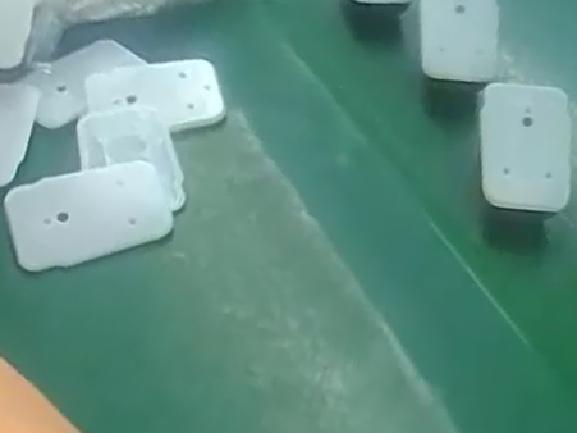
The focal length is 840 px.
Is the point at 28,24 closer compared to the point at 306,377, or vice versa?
the point at 306,377

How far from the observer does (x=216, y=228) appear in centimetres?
39.9

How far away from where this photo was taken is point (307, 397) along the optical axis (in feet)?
1.104

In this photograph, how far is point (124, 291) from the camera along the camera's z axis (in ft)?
1.231

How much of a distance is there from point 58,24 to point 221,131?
0.353ft

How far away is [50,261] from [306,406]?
13.5cm

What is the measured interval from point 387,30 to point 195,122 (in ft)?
0.433

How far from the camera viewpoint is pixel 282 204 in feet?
1.340

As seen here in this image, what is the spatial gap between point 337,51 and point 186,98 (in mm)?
103

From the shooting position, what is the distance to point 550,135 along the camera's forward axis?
0.393m

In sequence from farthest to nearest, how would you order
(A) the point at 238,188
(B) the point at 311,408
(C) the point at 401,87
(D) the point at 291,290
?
(C) the point at 401,87 > (A) the point at 238,188 > (D) the point at 291,290 > (B) the point at 311,408

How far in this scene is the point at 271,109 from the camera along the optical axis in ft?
1.579

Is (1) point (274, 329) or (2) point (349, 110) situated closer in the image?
(1) point (274, 329)

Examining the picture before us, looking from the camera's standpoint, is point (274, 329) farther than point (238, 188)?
No

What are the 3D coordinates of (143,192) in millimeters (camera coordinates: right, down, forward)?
(-66, -11, 398)

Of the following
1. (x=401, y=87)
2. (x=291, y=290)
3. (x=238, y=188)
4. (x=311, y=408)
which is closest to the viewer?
(x=311, y=408)

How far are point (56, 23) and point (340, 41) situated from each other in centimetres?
15.7

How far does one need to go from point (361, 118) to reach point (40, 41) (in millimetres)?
170

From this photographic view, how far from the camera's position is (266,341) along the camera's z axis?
0.354 metres

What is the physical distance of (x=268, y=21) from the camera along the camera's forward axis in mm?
502

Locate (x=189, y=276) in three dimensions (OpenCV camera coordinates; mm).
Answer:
(-43, 27, 381)

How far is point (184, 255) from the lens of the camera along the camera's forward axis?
388 mm

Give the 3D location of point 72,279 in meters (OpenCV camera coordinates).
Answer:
(-0.095, 0.028, 0.381)
